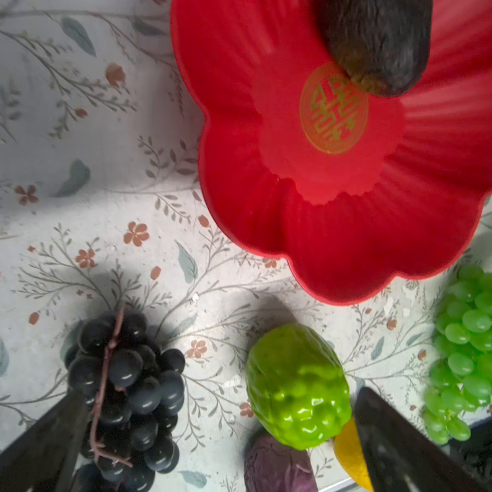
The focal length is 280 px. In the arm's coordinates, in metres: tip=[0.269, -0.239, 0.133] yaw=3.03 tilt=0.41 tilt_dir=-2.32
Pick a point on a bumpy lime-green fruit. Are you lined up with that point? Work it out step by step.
Bumpy lime-green fruit: at (297, 383)
Where the gripper would land: (175, 297)
Offset right in the picture ≈ 0.067 m
Offset up in the picture ≈ -0.040 m
Picture right, in the arm's axes = (cos(yaw), sin(yaw)) = (cos(3.03), sin(3.03)) = (-0.994, 0.111)
Picture up, in the arm's axes = (-sin(yaw), cos(yaw)) = (-0.111, -0.994)
Move = offset right × picture right + offset up × picture up = 0.067 × (-0.994, 0.111) + (-0.040) × (-0.111, -0.994) = (-0.062, 0.047) m
New position = tip + move = (0.269, -0.239) + (-0.062, 0.047) = (0.207, -0.192) m
Distance to move = √((-0.062)² + 0.047²) = 0.078 m
Lined up (within 0.02 m)? 0.078 ≥ 0.02, so no
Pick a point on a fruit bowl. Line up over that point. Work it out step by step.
Fruit bowl: at (346, 181)
Where the gripper would land: (175, 297)
Offset right in the picture ≈ 0.137 m
Offset up in the picture ≈ 0.082 m
Picture right, in the arm's axes = (cos(yaw), sin(yaw)) = (cos(3.03), sin(3.03)) = (-0.994, 0.111)
Picture up, in the arm's axes = (-sin(yaw), cos(yaw)) = (-0.111, -0.994)
Move = offset right × picture right + offset up × picture up = 0.137 × (-0.994, 0.111) + 0.082 × (-0.111, -0.994) = (-0.145, -0.066) m
New position = tip + move = (0.269, -0.239) + (-0.145, -0.066) = (0.124, -0.305) m
Distance to move = √((-0.145)² + (-0.066)²) = 0.159 m
Lined up to begin with (within 0.02 m)? 0.159 ≥ 0.02, so no
